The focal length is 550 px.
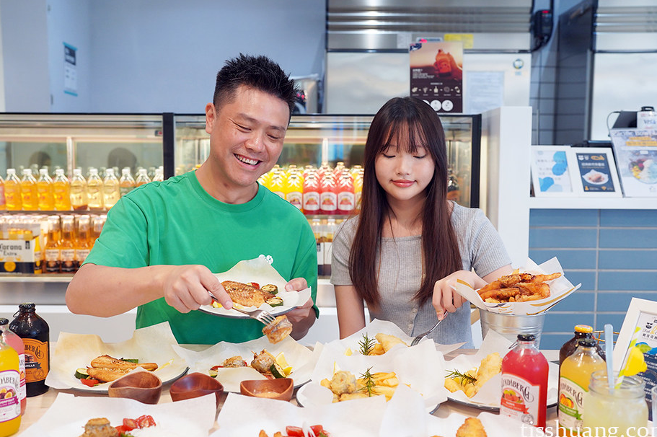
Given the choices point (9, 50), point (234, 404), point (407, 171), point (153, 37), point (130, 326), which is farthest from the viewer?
point (153, 37)

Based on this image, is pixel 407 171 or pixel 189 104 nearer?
pixel 407 171

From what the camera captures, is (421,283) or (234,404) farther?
(421,283)

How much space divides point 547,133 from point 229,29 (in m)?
3.46

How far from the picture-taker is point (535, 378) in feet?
3.92

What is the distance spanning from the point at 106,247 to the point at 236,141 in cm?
55

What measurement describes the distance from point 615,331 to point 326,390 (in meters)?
2.81

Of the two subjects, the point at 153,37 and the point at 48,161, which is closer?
the point at 48,161

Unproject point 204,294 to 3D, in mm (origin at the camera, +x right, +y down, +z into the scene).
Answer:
(-319, 195, 1416)

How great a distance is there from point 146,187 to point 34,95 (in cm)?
324

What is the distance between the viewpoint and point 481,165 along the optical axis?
3.29 meters

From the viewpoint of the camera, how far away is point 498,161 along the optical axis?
3.08m

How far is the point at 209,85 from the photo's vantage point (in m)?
5.68

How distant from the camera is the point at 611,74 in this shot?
5.16 metres

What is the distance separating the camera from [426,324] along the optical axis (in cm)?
211

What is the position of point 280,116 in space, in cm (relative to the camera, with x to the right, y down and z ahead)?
(-17, -36, 194)

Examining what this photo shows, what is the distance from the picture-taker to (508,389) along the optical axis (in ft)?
4.06

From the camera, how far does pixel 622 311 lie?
3.47 meters

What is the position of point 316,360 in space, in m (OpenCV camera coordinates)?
(-0.03, 0.40, 1.55)

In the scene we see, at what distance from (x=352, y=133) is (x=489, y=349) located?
1890 millimetres

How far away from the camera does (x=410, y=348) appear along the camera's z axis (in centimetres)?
149

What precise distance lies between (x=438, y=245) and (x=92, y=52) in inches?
188

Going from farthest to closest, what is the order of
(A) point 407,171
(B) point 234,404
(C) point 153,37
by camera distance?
(C) point 153,37 > (A) point 407,171 > (B) point 234,404
